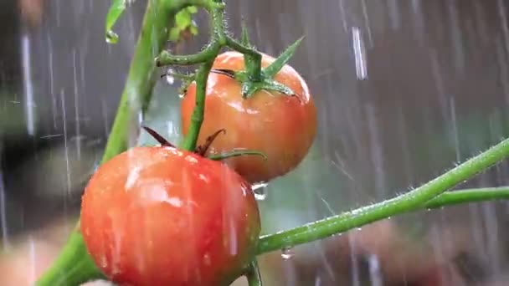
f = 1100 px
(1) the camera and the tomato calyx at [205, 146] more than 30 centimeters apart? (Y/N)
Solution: Y
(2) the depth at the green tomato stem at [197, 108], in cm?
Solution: 44.9
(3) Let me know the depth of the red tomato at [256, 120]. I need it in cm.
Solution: 48.9
